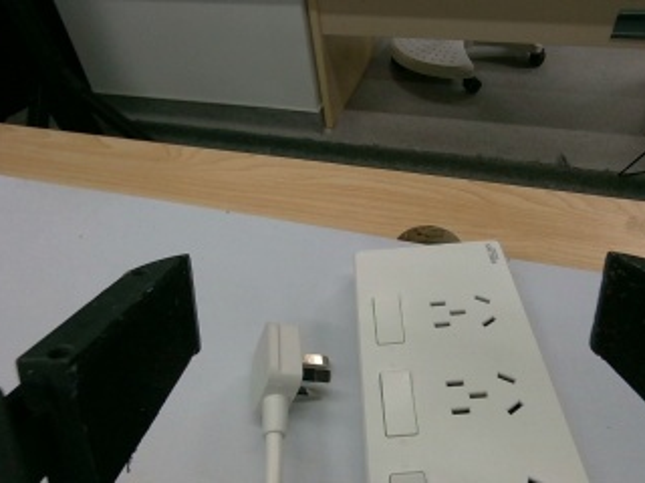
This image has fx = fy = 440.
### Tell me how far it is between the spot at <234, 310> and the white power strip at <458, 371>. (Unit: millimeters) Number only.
136

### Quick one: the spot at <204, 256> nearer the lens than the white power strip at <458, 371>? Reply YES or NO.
NO

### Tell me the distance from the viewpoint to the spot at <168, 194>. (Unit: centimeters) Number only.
39.0

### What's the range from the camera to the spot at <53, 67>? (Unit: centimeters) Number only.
130.5

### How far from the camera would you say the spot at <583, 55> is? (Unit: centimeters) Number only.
173.7

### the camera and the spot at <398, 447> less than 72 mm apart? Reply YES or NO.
NO

